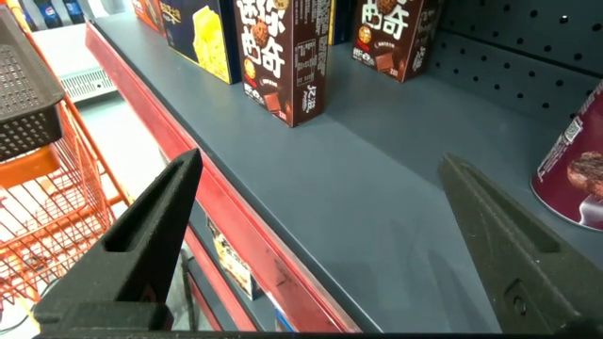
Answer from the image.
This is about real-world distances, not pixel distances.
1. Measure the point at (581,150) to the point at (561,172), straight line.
~1.0 in
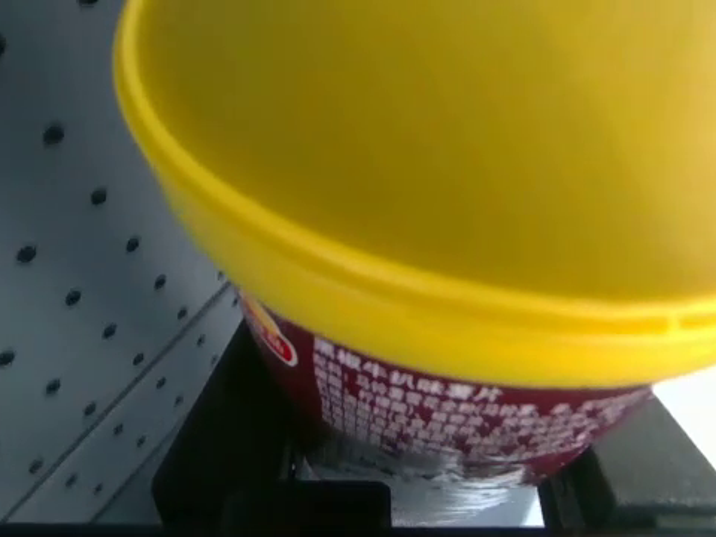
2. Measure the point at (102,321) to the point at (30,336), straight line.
~1.1 in
